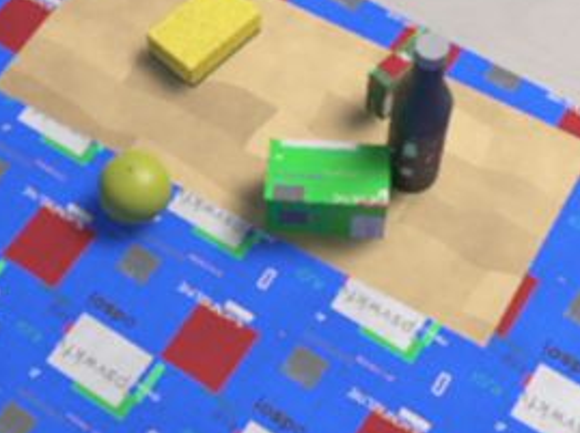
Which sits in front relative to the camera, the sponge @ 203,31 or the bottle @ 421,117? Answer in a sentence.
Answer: Pretty sure it's the bottle.
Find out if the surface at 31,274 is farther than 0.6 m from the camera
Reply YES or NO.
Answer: YES
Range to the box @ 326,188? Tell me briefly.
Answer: Close to 1.19 m.
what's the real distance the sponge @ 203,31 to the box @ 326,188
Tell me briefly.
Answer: Best guess: 0.26 m.
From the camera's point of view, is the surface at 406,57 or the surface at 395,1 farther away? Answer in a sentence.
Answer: The surface at 395,1 is deeper.
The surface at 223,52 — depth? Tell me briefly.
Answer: Approximately 1.33 m.
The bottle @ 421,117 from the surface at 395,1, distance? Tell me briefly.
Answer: Somewhere around 1.29 m.
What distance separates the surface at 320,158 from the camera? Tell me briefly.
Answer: Looks like 1.20 m.
